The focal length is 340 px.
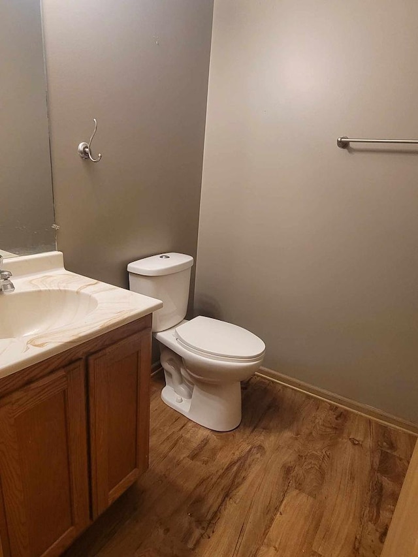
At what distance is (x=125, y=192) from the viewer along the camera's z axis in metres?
1.63

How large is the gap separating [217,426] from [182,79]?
70.3 inches

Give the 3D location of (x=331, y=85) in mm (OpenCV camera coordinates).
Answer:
(594, -935, 1674)

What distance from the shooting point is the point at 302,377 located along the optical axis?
2.08m

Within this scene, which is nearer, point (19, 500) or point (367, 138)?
point (19, 500)

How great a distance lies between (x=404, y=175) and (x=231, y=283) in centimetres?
110

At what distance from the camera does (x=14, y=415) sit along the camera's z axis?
773 mm

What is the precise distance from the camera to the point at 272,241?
2.00 meters

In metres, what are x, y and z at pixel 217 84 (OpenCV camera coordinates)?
(0.05, -1.11, 1.98)

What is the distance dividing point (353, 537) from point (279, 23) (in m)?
2.29

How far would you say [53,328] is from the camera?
1.15 metres

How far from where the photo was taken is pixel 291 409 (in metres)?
1.92

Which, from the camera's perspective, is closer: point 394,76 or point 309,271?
point 394,76

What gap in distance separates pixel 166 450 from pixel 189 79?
1.88 m

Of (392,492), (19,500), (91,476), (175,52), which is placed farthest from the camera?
(175,52)

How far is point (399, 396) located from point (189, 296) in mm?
1326

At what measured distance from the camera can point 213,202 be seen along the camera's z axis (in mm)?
2150

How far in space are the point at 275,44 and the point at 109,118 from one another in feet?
3.21

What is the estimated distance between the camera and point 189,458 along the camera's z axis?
1547 mm

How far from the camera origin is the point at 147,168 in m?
1.72

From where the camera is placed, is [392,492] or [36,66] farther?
[392,492]

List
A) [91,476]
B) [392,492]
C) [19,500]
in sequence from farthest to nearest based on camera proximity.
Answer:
[392,492]
[91,476]
[19,500]

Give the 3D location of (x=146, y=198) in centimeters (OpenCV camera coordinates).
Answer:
(-32, -41, 176)
